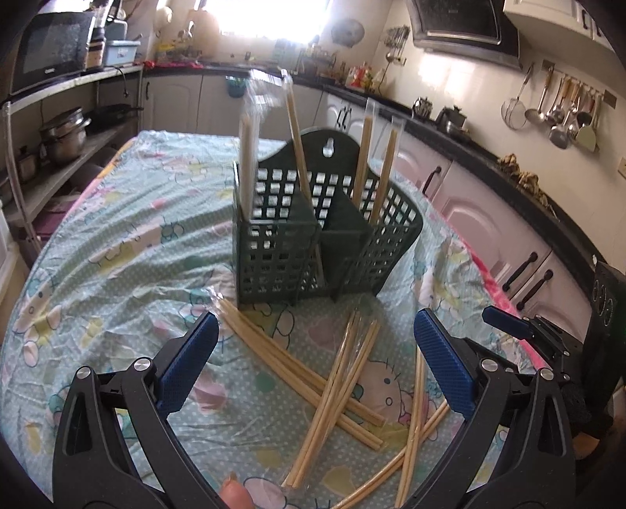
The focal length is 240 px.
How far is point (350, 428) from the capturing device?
16.1 centimetres

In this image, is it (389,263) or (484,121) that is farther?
(484,121)

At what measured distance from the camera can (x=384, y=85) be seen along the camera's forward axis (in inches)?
61.06

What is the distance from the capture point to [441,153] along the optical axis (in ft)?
2.039

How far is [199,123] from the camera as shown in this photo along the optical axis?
4.367ft

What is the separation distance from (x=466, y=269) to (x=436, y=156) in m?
0.434

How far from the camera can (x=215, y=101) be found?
1264 millimetres

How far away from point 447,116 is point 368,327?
122.4 cm

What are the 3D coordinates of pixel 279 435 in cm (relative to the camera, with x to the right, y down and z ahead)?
(-2.5, 14.6, 14.7)

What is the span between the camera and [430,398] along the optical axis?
0.193 metres

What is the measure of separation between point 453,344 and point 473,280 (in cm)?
37.5

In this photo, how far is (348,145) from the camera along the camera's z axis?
22.2 centimetres

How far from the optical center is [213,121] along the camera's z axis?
1.358 m

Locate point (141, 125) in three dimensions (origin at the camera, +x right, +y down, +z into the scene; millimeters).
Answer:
(-1163, -846, 1168)

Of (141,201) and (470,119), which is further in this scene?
(470,119)

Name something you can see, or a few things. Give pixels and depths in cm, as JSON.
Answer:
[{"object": "dark green lattice utensil holder", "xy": [274, 259], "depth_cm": 19.7}]

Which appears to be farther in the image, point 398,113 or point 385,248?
point 398,113

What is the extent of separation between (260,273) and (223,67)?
168.8 centimetres
